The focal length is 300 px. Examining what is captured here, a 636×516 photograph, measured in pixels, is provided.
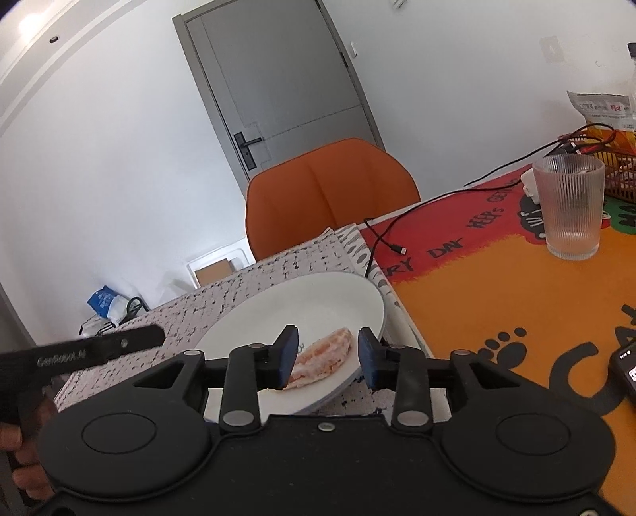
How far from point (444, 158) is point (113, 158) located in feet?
6.207

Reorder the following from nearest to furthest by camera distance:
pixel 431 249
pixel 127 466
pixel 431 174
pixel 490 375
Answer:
pixel 127 466 < pixel 490 375 < pixel 431 249 < pixel 431 174

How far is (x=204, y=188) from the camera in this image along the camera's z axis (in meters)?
1.629

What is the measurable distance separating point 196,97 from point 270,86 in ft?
1.448

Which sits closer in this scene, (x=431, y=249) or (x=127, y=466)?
(x=127, y=466)

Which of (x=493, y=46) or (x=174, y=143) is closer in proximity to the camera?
(x=493, y=46)

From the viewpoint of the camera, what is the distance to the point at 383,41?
0.986 meters

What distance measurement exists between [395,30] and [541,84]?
68.6 cm

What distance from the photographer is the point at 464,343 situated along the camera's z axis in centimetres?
22.1

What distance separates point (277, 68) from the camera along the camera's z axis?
1.430 m

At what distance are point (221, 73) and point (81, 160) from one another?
44.07 inches

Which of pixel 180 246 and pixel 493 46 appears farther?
pixel 180 246

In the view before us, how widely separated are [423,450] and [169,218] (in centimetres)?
192.2

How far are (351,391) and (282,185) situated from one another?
67.1cm

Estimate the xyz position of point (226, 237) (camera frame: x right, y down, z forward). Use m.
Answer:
(-0.614, -0.156, 1.748)

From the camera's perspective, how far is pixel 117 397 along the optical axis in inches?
2.09

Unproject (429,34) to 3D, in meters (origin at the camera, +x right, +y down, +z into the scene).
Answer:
(0.328, -0.728, 0.695)

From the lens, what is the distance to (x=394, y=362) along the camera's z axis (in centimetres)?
9.5

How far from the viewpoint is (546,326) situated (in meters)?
0.191

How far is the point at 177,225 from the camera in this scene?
5.512 ft

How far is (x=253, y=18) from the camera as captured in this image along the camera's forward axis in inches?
50.44

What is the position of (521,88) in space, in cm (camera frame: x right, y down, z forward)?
(46.0, -41.1, 49.7)

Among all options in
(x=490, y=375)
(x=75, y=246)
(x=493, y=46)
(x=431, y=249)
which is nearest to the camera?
(x=490, y=375)
